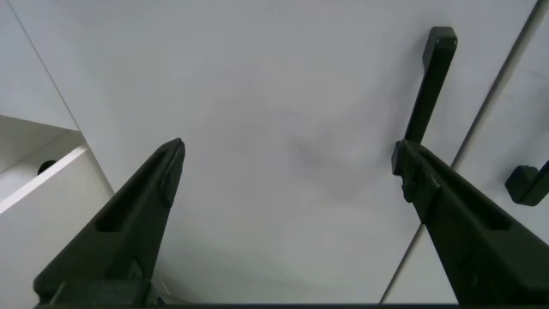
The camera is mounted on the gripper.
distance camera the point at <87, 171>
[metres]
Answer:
Estimated at 0.377 m.
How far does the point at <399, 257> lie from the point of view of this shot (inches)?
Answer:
It's 11.5 in away.
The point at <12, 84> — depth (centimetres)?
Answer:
Depth: 31.7 cm.
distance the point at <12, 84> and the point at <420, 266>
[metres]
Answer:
They're about 0.497 m apart.
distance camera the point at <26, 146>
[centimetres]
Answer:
About 57.1 cm.
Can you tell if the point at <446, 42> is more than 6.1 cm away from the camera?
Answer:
Yes.
